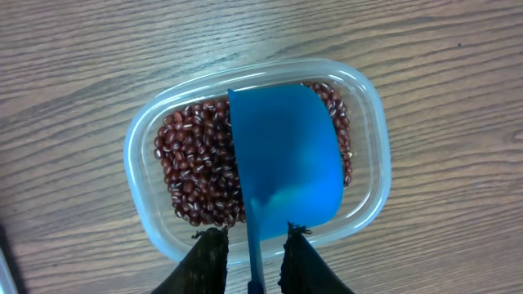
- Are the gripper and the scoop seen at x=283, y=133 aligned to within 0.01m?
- No.
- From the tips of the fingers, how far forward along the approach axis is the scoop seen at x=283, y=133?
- About 53mm.
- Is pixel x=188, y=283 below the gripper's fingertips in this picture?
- Yes.
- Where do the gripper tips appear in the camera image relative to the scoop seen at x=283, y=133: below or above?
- Below.
